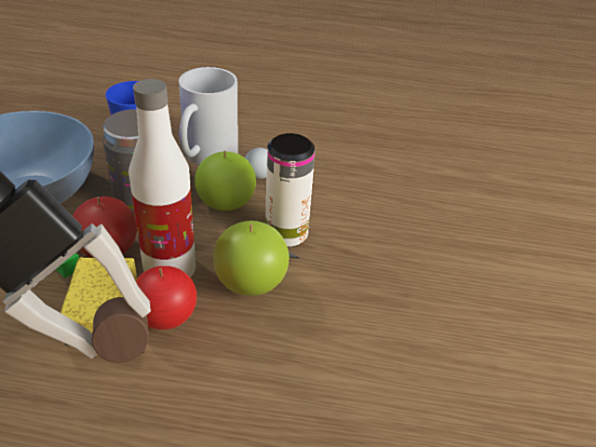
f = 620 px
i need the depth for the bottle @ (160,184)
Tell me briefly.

About 610 millimetres from the camera.

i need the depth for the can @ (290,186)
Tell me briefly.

About 694 millimetres from the camera.

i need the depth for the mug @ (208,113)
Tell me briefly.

About 825 millimetres from the camera.

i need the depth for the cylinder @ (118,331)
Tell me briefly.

About 496 millimetres from the camera.

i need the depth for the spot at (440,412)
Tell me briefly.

About 592 millimetres from the camera.

